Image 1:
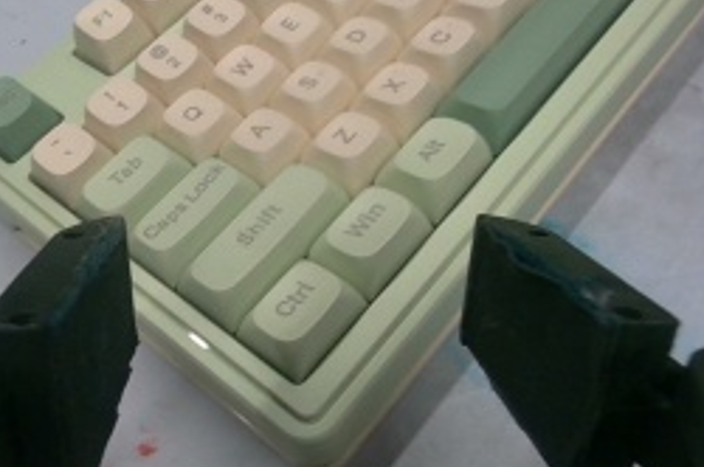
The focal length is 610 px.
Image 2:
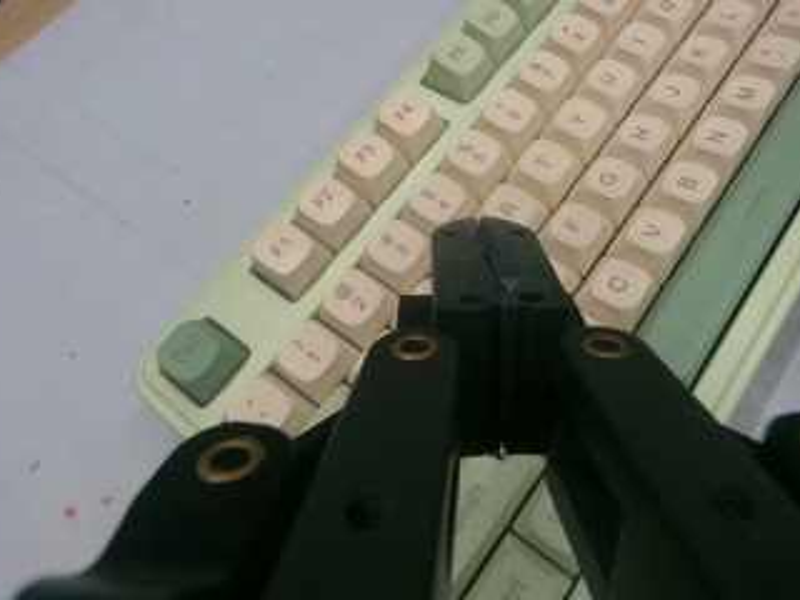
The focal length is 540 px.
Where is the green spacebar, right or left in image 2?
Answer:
right
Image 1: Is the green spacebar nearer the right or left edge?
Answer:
right
